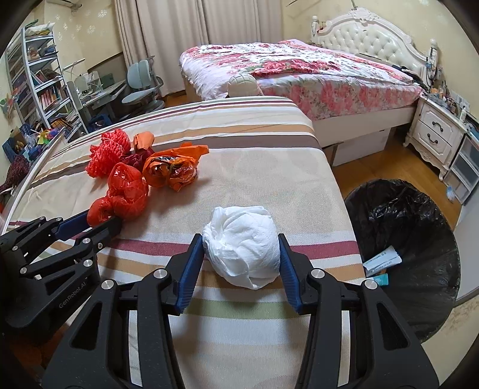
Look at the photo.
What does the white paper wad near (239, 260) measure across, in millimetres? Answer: 44 millimetres
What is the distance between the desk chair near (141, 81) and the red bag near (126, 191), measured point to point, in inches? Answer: 97.2 inches
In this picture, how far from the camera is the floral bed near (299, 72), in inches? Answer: 21.6 inches
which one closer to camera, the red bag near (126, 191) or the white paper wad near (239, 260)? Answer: The white paper wad
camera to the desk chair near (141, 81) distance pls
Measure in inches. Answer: 70.0 inches
